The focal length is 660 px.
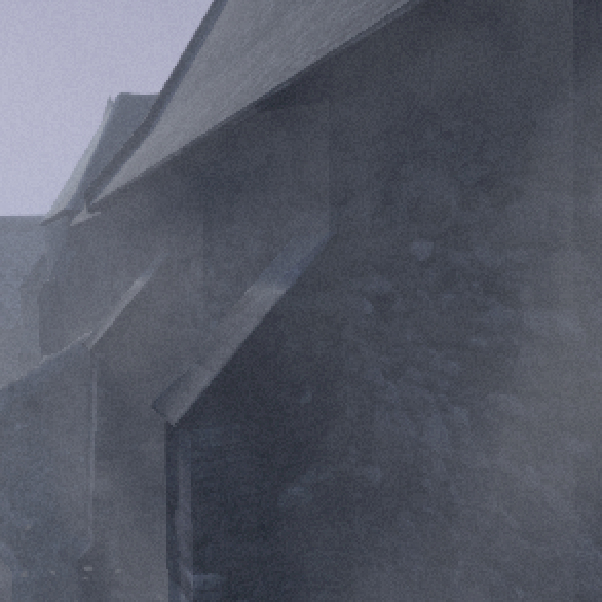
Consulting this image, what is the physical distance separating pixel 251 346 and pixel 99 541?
5205mm

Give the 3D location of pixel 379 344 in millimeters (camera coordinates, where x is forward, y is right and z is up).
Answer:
(4213, 458, -235)

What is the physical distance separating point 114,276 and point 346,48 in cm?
949

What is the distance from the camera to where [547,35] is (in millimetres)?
2853

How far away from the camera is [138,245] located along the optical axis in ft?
33.0

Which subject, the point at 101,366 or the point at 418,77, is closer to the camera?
the point at 418,77

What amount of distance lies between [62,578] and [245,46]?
9131 mm

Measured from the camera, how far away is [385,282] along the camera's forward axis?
4.10 metres

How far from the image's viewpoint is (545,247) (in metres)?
2.99

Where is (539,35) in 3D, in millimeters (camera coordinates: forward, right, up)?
(2890, 1033, 1175)

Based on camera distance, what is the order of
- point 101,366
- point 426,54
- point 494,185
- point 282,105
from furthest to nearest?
point 101,366 > point 282,105 > point 426,54 > point 494,185

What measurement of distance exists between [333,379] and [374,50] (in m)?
2.22

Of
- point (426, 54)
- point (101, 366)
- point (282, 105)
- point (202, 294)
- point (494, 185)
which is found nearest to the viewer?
point (494, 185)

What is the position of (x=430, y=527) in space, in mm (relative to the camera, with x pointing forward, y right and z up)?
(3905, 675, -1194)

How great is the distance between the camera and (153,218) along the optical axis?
9.18 metres

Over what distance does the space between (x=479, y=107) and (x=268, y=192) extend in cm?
258

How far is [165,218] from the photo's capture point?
8580 mm

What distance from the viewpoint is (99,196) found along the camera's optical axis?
1150 centimetres

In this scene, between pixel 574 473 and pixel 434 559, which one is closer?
pixel 574 473

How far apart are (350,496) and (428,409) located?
1.15 metres

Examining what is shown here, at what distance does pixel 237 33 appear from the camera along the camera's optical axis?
928cm

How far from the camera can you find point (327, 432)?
4.62 metres
